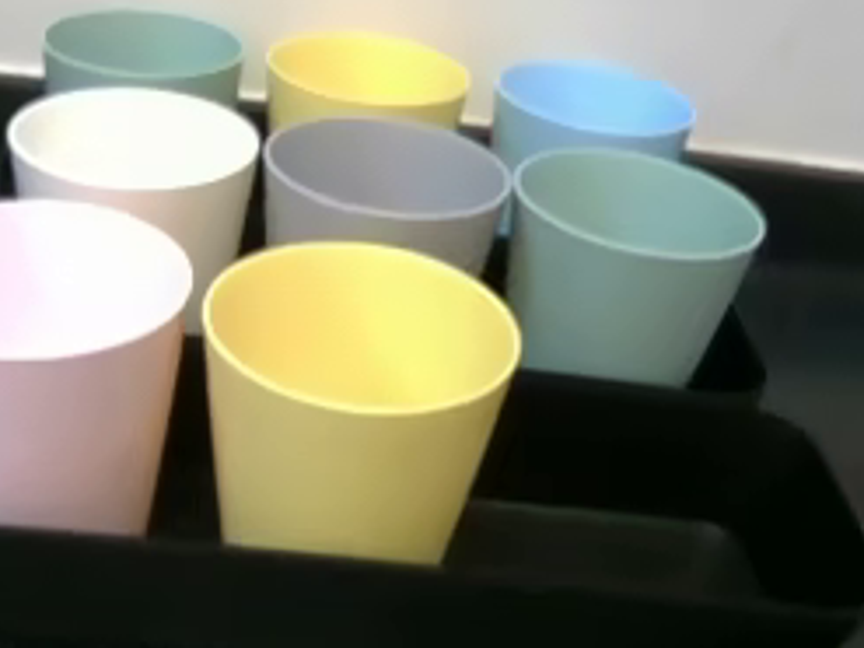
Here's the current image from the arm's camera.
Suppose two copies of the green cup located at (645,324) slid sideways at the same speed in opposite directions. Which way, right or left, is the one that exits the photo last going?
Left.
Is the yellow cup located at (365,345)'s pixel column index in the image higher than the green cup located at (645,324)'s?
No.
